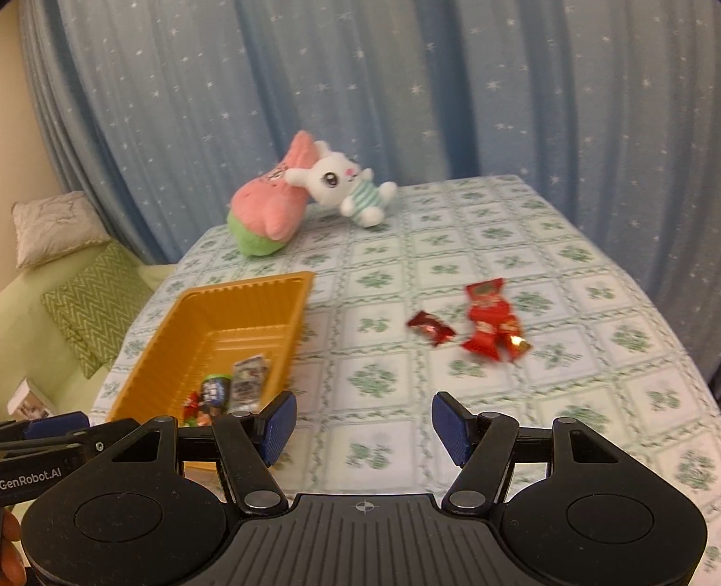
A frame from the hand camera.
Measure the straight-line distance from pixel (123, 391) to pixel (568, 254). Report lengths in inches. 24 inches
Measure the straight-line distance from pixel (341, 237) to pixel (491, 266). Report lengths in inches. 11 inches
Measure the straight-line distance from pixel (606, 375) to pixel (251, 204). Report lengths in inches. 23 inches
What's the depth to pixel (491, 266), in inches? 18 inches
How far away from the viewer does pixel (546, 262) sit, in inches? 17 inches
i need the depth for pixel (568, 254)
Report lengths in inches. 17 inches
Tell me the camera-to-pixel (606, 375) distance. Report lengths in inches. 11 inches
